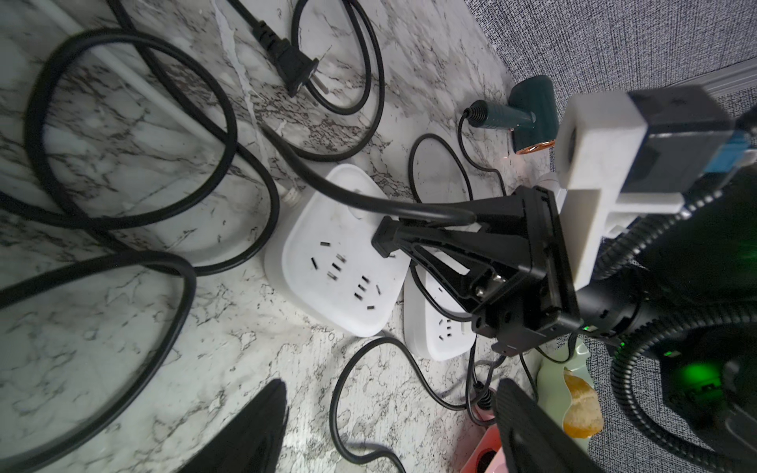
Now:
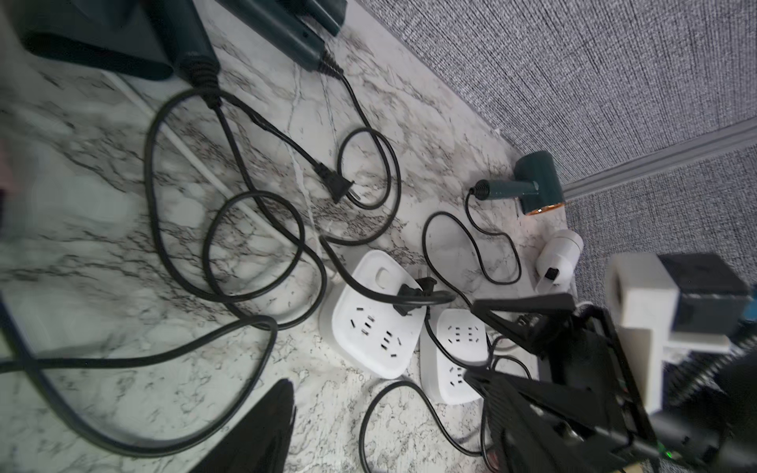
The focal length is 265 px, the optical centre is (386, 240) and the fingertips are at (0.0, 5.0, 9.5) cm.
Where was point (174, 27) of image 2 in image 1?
out of view
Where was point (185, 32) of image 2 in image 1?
out of view
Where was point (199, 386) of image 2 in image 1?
[52, 369]
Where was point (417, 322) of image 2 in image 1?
[402, 265]
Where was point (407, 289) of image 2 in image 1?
[391, 222]
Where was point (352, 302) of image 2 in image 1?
[314, 232]
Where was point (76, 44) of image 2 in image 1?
out of view
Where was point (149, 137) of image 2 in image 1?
out of view
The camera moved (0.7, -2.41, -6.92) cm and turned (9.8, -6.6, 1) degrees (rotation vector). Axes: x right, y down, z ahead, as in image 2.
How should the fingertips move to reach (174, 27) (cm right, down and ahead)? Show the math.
Match in image 1: out of view, so can't triangulate
Depth ≈ 18.9 cm
Right of the camera ≈ -15.1 cm
Down from the camera ≈ -14.3 cm
From the fingertips = (right, down, depth) - fingertips = (-15.1, -14.3, 18.9) - (0.0, 5.0, 9.5) = (-15.1, -19.3, 9.4) cm
Between the fingers? no
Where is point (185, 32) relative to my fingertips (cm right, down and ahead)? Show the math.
Match in image 1: out of view, so can't triangulate
Depth ≈ 19.1 cm
Right of the camera ≈ -14.5 cm
Down from the camera ≈ -14.1 cm
From the fingertips = (right, down, depth) - fingertips = (-14.5, -14.1, 19.1) - (0.0, 5.0, 9.5) = (-14.5, -19.1, 9.6) cm
Between the fingers? no
